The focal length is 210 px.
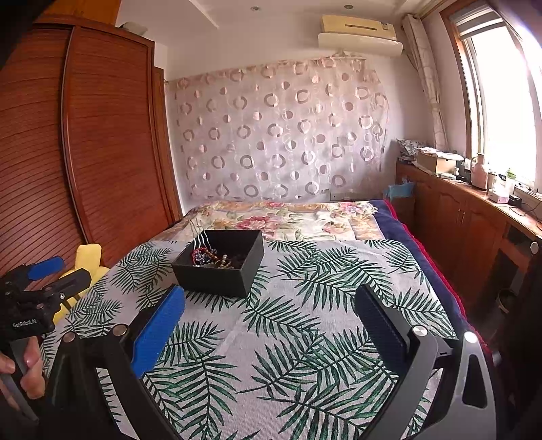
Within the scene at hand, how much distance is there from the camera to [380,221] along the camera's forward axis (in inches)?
44.01

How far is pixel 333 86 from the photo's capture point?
1643 millimetres

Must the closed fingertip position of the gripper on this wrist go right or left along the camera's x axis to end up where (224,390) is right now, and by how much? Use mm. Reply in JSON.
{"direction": "left", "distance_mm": 48}

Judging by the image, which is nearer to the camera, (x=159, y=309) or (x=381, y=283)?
(x=159, y=309)

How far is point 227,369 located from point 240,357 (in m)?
0.022

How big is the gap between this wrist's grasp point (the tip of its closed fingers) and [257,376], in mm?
132

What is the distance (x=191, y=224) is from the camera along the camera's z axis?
1242 mm

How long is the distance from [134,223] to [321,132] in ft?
5.931

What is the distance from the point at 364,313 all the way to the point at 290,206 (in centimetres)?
140.7

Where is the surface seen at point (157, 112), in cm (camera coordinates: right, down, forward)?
(-79.7, -82.3, 115.3)

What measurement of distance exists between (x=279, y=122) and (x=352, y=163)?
2.792ft

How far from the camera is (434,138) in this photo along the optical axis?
54.44 inches

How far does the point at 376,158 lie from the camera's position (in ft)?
6.118

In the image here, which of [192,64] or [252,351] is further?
[192,64]

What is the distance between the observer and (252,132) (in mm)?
1978

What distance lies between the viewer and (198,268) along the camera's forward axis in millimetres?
289

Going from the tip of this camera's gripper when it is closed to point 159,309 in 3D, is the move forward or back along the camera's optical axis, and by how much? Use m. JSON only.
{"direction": "back", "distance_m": 0.051}

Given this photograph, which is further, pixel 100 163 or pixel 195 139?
pixel 195 139

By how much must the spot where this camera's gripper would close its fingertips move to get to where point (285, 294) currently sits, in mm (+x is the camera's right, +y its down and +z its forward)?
(22, 61, 169)

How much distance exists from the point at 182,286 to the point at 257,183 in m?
1.972

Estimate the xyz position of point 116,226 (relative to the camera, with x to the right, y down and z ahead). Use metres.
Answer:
(-0.830, -0.009, 0.910)

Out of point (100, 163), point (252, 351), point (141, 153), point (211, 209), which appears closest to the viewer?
point (252, 351)

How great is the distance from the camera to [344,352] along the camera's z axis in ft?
0.636

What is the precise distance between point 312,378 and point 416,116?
2484 mm

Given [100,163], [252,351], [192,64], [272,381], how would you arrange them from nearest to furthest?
1. [272,381]
2. [252,351]
3. [100,163]
4. [192,64]

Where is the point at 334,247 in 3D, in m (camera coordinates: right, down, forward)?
(0.128, 0.037, 0.397)

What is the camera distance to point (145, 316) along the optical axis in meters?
0.071
